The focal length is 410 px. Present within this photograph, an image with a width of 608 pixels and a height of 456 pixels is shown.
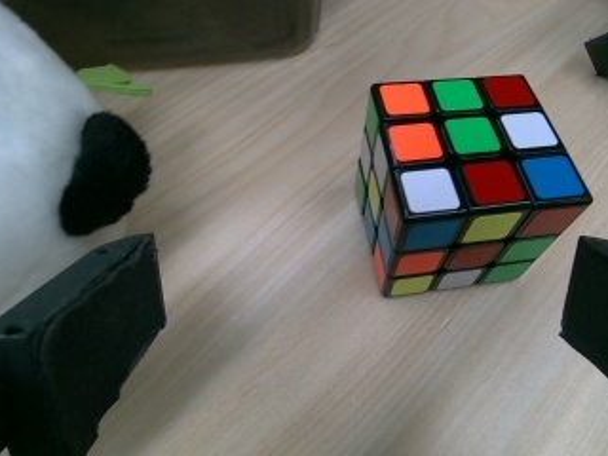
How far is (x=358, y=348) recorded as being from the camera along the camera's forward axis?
0.497ft

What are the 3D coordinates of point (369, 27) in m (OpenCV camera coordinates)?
(0.040, -0.123, 0.250)

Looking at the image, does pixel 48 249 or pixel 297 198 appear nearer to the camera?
pixel 48 249

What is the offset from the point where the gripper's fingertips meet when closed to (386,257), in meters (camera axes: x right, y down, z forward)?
(0.013, 0.003, 0.027)

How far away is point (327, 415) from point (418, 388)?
0.03m

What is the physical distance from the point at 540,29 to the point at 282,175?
192 millimetres

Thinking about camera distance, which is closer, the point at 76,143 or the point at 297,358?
the point at 76,143

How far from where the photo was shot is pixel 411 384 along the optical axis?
14.4 centimetres

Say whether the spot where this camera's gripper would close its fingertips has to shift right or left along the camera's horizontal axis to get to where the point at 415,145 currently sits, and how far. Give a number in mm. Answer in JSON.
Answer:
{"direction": "right", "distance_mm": 19}

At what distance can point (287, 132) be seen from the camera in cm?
20.7

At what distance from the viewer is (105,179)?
4.42 inches

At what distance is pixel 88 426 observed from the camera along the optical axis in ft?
0.21

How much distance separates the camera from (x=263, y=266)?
0.17m

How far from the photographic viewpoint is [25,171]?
0.10 metres

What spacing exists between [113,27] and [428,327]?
0.678 ft

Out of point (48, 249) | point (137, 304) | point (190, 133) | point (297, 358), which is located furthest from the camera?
point (190, 133)

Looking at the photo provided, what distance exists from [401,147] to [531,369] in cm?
9.5

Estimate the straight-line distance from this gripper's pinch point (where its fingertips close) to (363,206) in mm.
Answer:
61

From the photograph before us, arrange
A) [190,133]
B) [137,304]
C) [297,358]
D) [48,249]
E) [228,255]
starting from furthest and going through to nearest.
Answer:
[190,133] → [228,255] → [297,358] → [48,249] → [137,304]

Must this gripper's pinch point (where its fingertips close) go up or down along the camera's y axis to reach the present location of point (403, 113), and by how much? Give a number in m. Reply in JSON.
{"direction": "up", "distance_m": 0.045}

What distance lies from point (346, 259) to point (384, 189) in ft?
0.16

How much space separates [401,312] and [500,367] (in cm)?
4.0

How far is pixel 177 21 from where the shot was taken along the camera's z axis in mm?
212

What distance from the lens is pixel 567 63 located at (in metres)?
0.23

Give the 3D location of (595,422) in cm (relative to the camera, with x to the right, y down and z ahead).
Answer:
(10.0, 6.7, 13.5)

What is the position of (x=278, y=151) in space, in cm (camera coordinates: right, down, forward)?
(-1.2, -3.7, 20.1)

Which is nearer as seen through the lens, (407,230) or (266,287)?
(407,230)
